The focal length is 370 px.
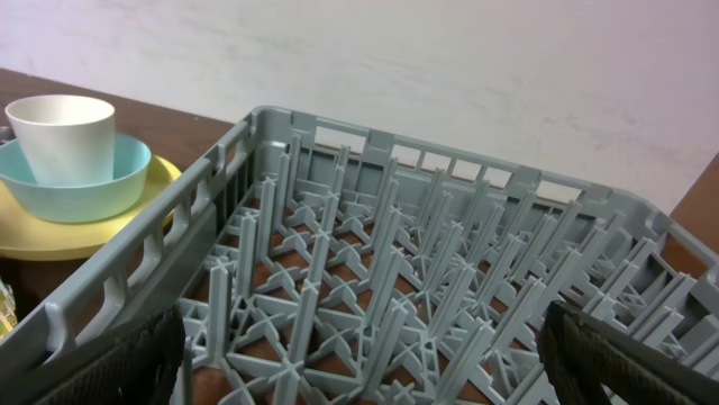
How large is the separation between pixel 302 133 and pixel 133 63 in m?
0.352

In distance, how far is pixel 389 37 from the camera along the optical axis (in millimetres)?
531

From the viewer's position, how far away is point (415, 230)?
1.379ft

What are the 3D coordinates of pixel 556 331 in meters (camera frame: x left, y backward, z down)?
(-0.048, -0.087, 0.031)

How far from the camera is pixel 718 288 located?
13.28 inches

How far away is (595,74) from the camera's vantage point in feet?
1.757

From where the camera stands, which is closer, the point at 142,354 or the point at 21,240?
the point at 142,354

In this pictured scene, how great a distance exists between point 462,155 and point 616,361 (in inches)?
14.94

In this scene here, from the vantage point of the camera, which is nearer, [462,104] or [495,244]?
[495,244]

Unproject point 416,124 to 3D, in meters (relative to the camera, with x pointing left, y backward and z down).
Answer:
(-0.097, -0.590, -0.124)

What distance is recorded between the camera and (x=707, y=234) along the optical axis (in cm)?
58.9

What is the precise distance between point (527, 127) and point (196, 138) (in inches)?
20.13

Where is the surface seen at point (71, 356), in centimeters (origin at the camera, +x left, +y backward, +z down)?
(5.1, -6.4, 2.8)

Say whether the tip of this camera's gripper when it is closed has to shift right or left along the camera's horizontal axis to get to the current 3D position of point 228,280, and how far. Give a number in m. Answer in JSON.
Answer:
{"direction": "left", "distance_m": 0.078}

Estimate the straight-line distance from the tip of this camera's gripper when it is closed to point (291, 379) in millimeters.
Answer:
166

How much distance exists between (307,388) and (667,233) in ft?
1.401

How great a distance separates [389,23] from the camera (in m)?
0.522

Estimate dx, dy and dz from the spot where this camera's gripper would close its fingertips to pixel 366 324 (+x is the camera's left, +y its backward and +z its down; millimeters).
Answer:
(-9, -194, 63)

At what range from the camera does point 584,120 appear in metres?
0.569

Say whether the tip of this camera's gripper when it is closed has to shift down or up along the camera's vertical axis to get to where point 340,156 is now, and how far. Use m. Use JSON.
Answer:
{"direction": "up", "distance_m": 0.086}

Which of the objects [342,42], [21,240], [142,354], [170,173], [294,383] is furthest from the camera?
[342,42]

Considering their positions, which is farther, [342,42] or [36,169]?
[342,42]

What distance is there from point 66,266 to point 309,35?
0.419 m

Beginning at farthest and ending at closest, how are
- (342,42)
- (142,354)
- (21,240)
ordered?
1. (342,42)
2. (21,240)
3. (142,354)

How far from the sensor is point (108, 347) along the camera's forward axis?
0.068 meters

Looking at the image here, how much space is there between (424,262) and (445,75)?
31.4 cm

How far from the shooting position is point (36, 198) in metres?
0.297
